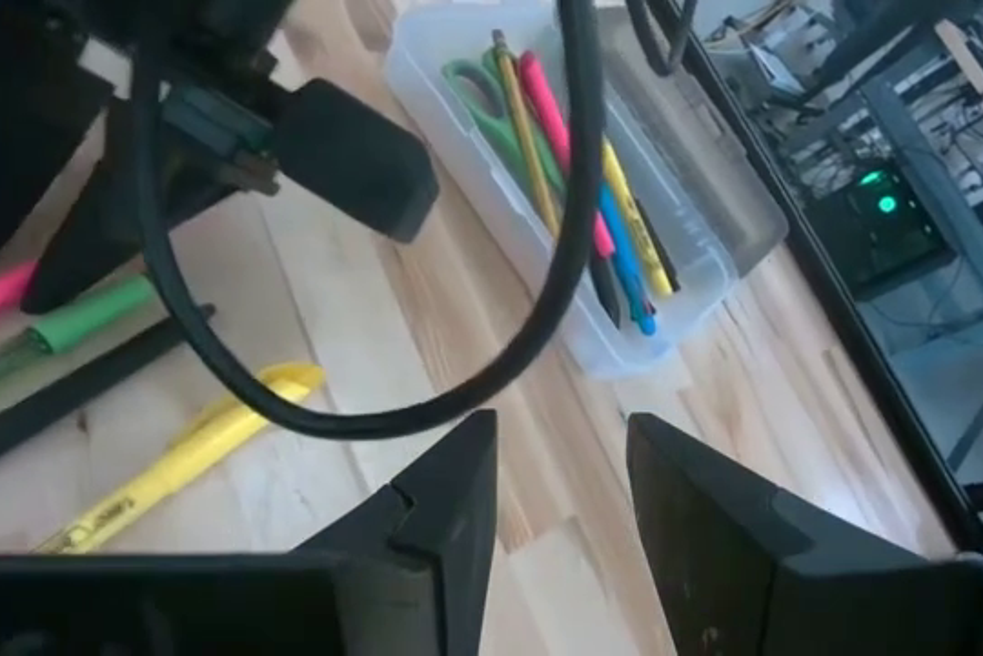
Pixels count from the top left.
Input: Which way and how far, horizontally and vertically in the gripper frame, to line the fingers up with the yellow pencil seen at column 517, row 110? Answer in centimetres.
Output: left 0.7 cm and up 5.7 cm
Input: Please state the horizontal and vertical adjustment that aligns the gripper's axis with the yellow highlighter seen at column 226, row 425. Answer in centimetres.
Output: left 10.2 cm and down 3.8 cm
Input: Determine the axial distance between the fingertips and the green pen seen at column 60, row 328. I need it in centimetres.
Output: roughly 6.8 cm
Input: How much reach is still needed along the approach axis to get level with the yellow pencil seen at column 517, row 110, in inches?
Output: roughly 10.4 in
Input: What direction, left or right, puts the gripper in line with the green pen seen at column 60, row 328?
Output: left
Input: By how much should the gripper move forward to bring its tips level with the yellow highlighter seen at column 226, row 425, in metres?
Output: roughly 0.071 m
